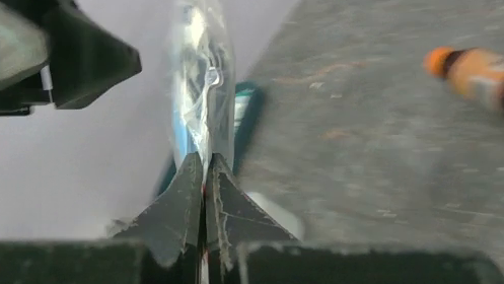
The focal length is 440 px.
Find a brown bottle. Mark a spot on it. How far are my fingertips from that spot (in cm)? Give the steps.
Where the fingertips would meet: pixel (205, 161), depth ~ 15.0 cm
Brown bottle: pixel (497, 80), depth ~ 33.6 cm
Forward = object depth - fingertip depth = 33.6 - 15.0 = 18.6 cm
Right of the fingertips ~ 22.4 cm
Down from the fingertips ~ -4.1 cm
Distance = sqrt(forward**2 + right**2 + down**2) = sqrt(18.6**2 + 22.4**2 + (-4.1)**2) = 29.4 cm
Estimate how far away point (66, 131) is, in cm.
74.6
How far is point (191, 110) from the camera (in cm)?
14.1
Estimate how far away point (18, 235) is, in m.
0.77
